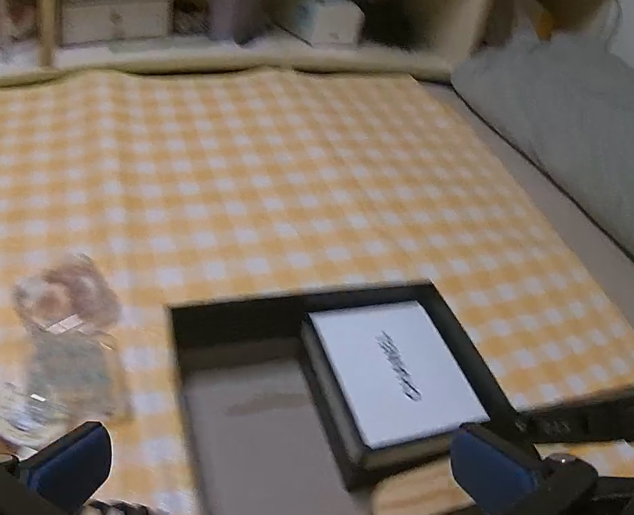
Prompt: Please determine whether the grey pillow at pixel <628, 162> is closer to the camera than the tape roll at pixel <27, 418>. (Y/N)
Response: N

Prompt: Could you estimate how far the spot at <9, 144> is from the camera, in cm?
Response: approx. 50.5 centimeters

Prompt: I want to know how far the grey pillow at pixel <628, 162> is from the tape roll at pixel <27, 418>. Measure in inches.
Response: approx. 29.1 inches

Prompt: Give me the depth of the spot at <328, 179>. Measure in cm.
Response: approx. 57.1 centimeters

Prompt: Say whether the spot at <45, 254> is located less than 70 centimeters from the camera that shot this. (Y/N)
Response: Y

